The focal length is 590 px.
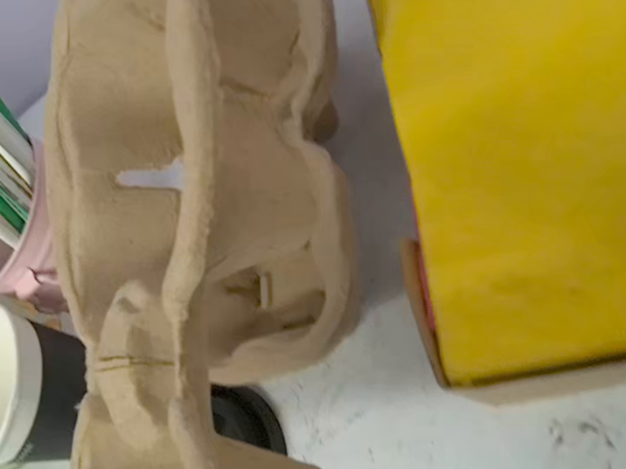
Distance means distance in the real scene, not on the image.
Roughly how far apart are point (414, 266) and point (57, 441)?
0.704 feet

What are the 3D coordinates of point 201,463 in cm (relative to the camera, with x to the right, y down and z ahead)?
(-1.9, 3.7, 9.6)

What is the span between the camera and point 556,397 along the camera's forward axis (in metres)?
0.245

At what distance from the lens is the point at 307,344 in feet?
0.827

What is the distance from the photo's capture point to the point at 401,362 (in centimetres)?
28.4

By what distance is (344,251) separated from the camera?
0.840 feet

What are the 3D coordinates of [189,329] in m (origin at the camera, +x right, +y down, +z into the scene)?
(-0.024, 0.017, 0.107)

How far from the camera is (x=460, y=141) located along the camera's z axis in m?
0.252

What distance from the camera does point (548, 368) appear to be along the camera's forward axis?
20.4 centimetres

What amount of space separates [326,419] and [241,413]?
4.7cm

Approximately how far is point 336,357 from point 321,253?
0.219 feet

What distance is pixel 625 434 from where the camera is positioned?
9.02 inches

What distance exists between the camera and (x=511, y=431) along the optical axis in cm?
24.9

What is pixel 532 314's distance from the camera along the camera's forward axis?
0.698ft

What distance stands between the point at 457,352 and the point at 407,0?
14.6 centimetres

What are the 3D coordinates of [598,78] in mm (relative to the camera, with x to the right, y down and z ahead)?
(94, -47, 232)
